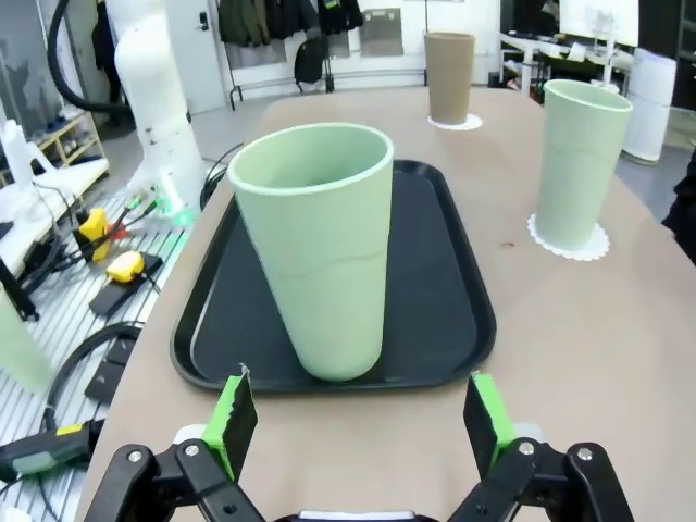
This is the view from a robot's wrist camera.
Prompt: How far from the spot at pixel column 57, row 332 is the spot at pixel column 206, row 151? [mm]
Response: 2662 millimeters.

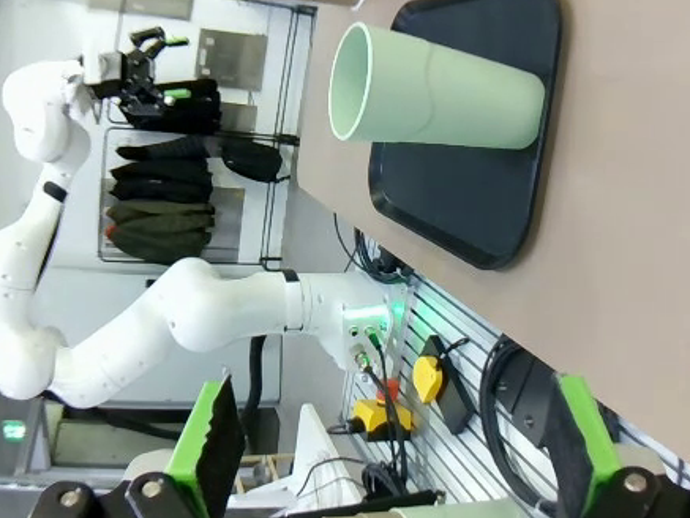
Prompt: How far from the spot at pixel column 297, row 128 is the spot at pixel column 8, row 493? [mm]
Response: 3329 millimeters.

